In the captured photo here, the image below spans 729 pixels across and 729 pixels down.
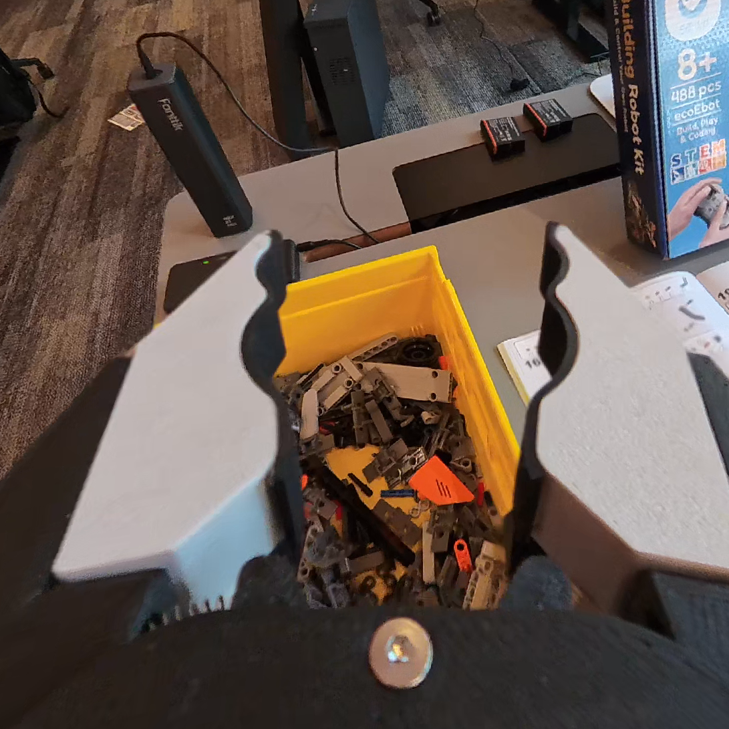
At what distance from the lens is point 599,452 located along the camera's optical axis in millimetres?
74

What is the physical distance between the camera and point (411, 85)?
190.9 cm

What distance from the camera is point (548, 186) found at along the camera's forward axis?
0.536m

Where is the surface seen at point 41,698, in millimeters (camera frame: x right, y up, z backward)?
(-30, -30, -60)

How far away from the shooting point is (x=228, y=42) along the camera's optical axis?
7.955ft

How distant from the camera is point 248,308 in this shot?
0.341ft

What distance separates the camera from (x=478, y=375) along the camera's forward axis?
13.16 inches

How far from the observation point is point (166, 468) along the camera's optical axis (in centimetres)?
7.8

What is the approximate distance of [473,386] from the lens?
35.6 cm

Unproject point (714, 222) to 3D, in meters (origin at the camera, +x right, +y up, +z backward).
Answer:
(0.295, 0.119, -0.411)

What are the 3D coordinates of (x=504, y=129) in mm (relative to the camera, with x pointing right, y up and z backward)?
(163, 274, -573)

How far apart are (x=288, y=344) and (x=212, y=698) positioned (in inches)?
15.31

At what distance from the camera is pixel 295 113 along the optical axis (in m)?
1.732
